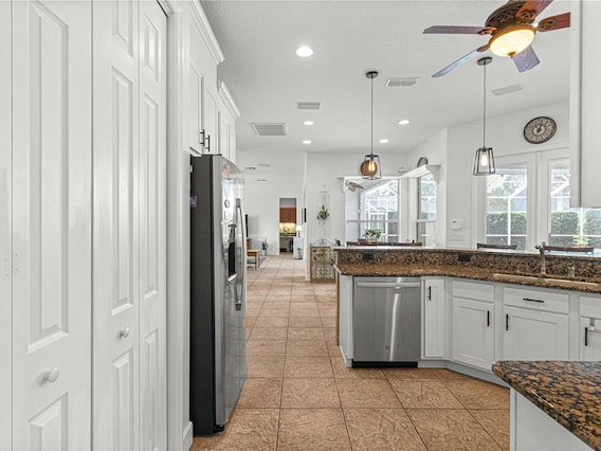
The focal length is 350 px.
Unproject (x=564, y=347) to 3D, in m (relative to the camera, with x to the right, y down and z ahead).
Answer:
(1.86, 0.86, 2.46)

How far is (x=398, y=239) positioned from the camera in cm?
765

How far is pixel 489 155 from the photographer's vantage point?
3737 millimetres

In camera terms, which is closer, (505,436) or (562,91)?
(505,436)

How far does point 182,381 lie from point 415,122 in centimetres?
496

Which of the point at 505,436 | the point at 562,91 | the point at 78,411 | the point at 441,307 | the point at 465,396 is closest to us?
the point at 78,411

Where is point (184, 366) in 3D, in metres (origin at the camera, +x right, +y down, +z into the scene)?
(-0.68, 0.82, 2.02)

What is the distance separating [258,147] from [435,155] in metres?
3.45

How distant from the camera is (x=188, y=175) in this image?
206 centimetres

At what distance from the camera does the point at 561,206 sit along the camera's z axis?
15.7 ft

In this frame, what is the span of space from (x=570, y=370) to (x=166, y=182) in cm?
183

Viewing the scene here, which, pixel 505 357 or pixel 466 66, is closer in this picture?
pixel 505 357

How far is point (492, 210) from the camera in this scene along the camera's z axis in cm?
537

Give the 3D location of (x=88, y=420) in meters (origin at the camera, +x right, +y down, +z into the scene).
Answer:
(-0.70, 0.64, 1.14)

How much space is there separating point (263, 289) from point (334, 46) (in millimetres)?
4904

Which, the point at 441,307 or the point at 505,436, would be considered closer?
the point at 505,436

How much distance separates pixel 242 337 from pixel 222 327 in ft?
1.95

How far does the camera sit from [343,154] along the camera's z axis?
7709mm

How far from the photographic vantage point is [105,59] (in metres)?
1.22

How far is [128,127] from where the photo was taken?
141cm

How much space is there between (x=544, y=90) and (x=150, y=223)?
4.72 m

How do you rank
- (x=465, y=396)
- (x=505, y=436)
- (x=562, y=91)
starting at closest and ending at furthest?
(x=505, y=436) < (x=465, y=396) < (x=562, y=91)

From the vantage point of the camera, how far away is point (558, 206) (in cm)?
479
